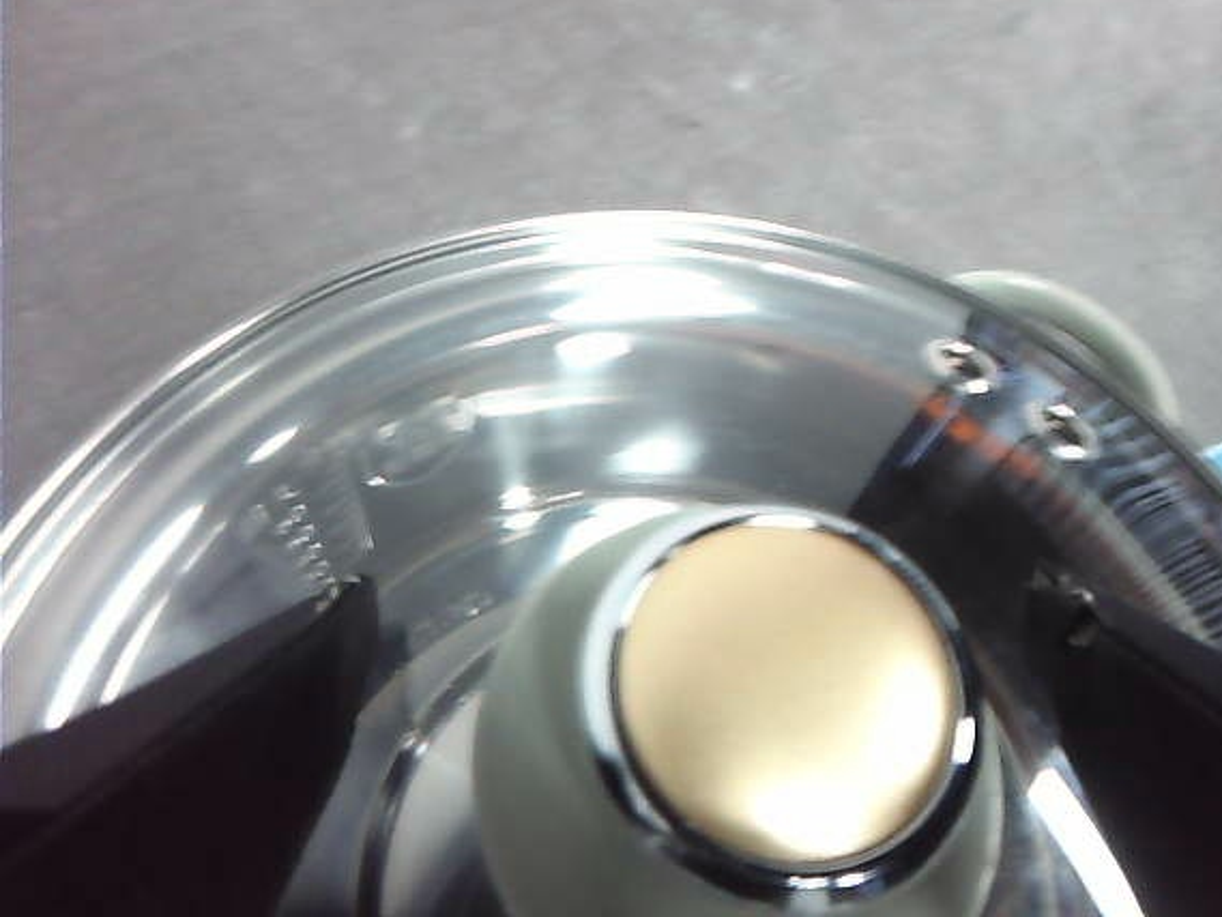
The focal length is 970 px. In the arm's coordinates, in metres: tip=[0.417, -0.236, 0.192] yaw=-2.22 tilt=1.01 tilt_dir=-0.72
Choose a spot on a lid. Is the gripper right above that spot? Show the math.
Lid: at (432, 428)
Spot straight below the gripper: (702, 600)
Error right in the picture ~ -0.054 m
Error up in the picture ~ 0.066 m
Picture right, in the arm's axes = (cos(yaw), sin(yaw)) = (cos(-2.22), sin(-2.22)) = (-0.605, -0.797)
Picture up, in the arm's axes = (-sin(yaw), cos(yaw)) = (0.797, -0.605)
Move = error right * picture right + error up * picture up = -0.054 * (-0.605, -0.797) + 0.066 * (0.797, -0.605) = (0.085, 0.003) m
Goal = tip + move = (0.417, -0.236) + (0.085, 0.003) = (0.502, -0.233) m
Distance to move = sqrt(0.085**2 + 0.003**2) = 0.085 m
Lined up (within 0.02 m)? 0.085 >= 0.02, so no
